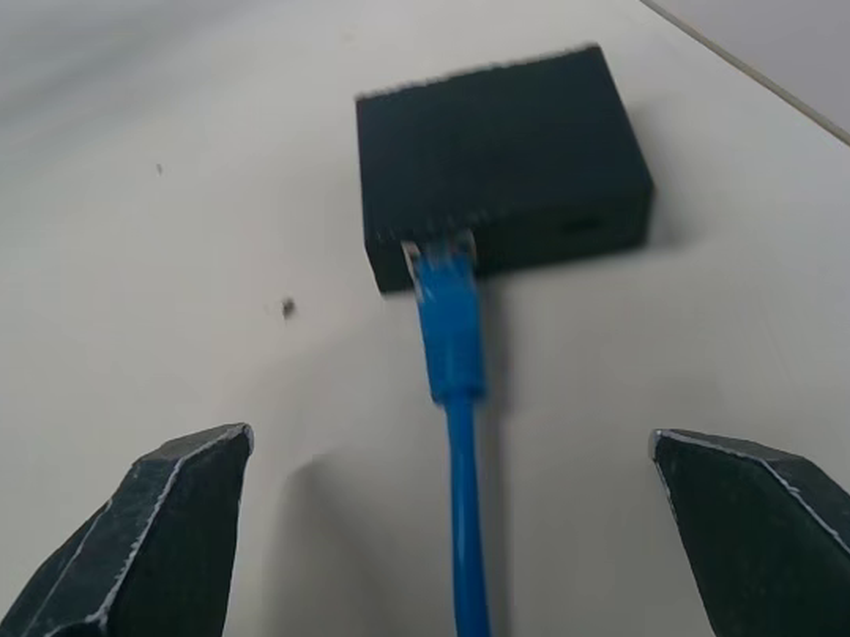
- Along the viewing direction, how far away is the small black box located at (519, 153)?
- Estimated at 13cm.
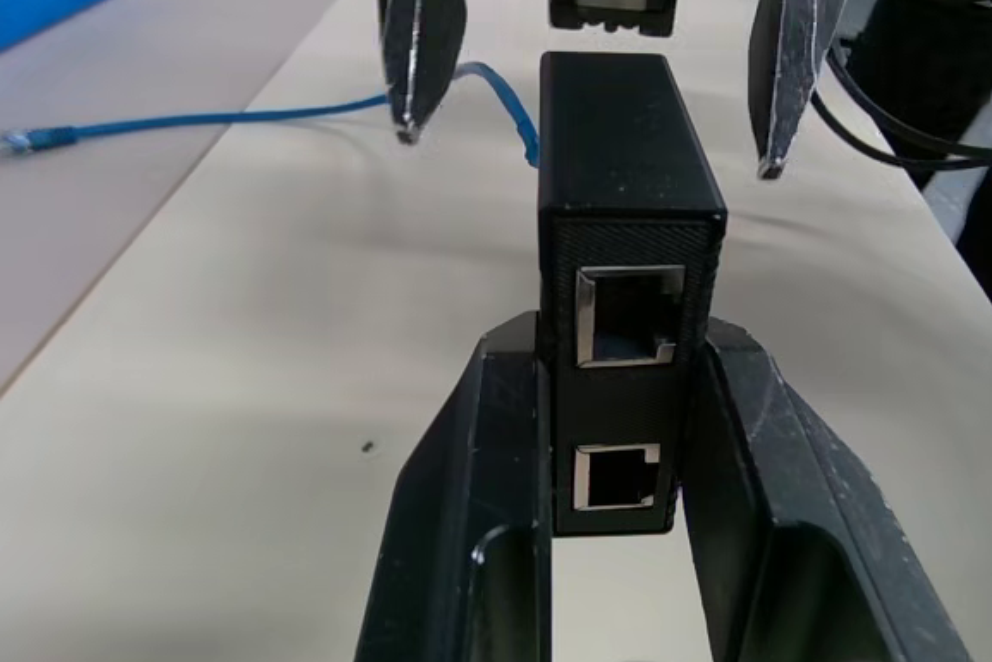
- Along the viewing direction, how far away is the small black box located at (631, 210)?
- Estimated at 7cm.
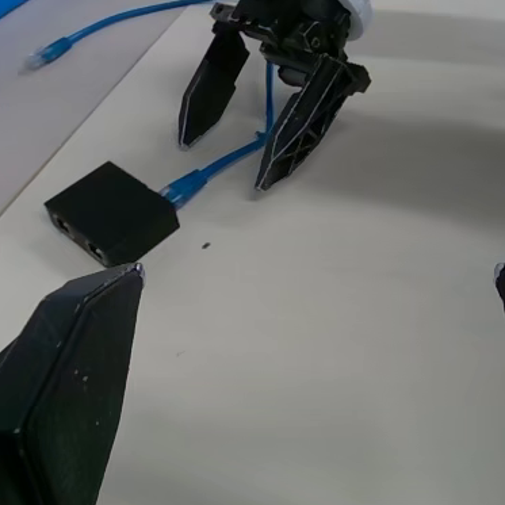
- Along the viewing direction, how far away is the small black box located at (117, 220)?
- Estimated at 27cm.
